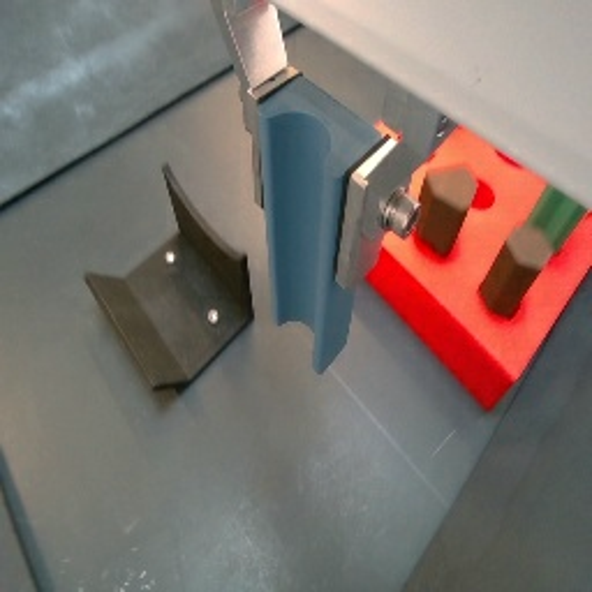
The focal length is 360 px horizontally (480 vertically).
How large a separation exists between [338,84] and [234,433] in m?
0.413

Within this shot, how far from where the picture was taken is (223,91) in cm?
52.7

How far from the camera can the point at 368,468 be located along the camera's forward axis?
297 mm

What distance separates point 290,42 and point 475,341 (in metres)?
0.471

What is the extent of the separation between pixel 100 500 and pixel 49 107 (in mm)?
365

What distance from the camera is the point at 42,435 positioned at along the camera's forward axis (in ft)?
1.012

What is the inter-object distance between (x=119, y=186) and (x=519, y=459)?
18.17 inches

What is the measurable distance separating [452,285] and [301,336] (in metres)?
0.139

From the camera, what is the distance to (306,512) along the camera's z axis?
11.11 inches

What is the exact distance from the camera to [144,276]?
0.373 metres

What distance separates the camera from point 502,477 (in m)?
0.269

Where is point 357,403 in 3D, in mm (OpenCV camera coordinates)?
(60, 70, 321)

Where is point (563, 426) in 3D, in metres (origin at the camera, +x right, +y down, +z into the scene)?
(0.206, 0.072, 0.269)

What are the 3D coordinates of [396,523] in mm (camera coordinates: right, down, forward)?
(83, 131, 279)

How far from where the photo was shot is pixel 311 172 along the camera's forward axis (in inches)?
5.45

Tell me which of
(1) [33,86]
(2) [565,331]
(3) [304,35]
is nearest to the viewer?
(2) [565,331]

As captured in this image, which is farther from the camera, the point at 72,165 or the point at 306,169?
the point at 72,165

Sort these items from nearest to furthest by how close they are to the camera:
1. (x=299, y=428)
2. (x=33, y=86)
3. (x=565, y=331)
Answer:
1. (x=299, y=428)
2. (x=565, y=331)
3. (x=33, y=86)

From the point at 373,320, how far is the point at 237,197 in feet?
0.639

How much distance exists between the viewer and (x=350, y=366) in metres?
0.337

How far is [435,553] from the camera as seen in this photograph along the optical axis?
257 millimetres

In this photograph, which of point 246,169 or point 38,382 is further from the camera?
point 246,169

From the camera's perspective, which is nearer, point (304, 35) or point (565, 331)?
point (565, 331)
